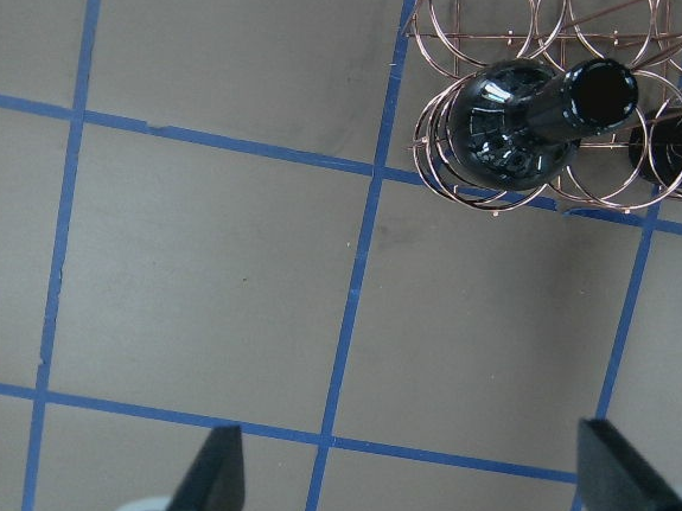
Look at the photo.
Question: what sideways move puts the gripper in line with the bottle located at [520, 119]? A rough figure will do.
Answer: right: 6 centimetres

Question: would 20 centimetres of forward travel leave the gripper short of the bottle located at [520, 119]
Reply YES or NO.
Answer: NO

